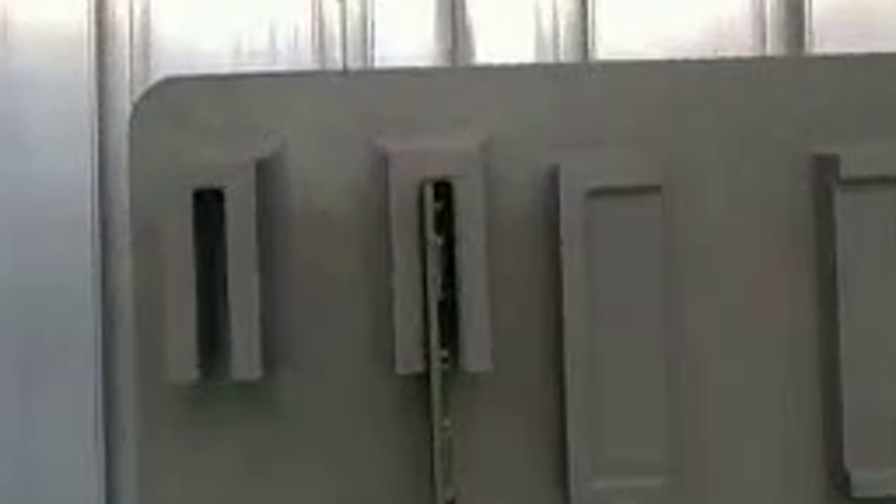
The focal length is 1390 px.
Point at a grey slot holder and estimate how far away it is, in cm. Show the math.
Position in the image: (876, 211)
Edges: (874, 147), (888, 496)
Size in the image = √((888 − 874)² + (496 − 147)²) = 349 px
True size ≈ 5.9 cm
Depth = focal length × true size ÷ size in the image = 1390 × 5.9 ÷ 349 = 23.5 cm
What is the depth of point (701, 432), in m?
0.243
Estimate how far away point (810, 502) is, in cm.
24.3
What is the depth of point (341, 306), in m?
0.241
